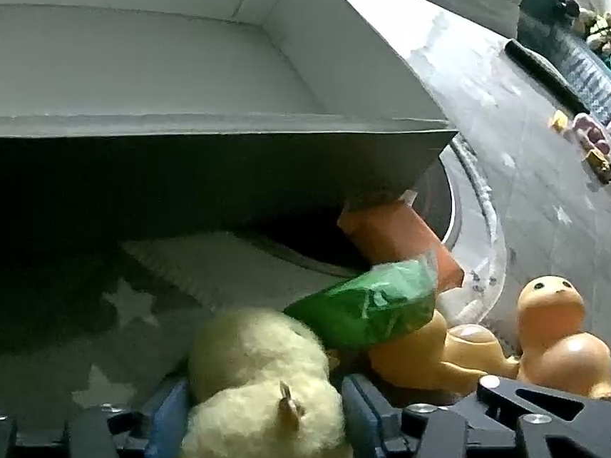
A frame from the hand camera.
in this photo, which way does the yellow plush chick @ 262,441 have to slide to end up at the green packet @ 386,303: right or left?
right

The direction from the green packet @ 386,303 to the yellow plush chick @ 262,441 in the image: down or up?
down

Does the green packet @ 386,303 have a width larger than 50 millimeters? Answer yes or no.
no

